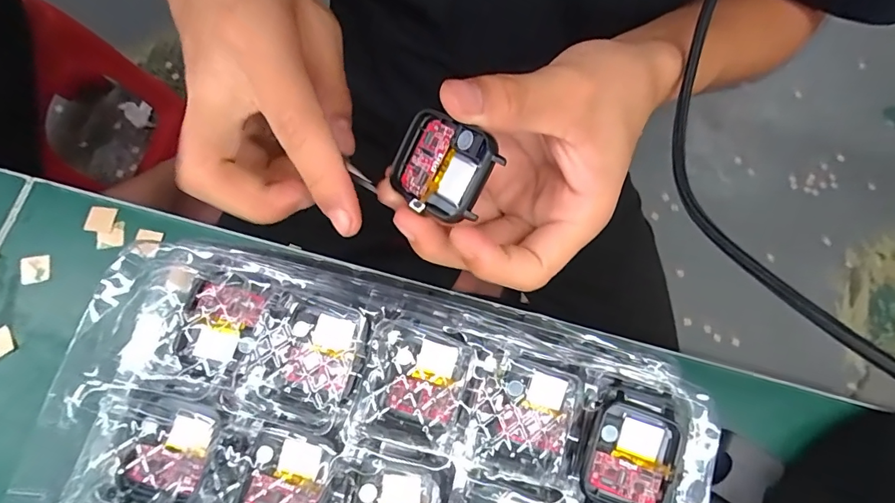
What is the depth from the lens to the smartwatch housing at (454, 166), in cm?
18.0
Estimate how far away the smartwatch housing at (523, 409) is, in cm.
20.3
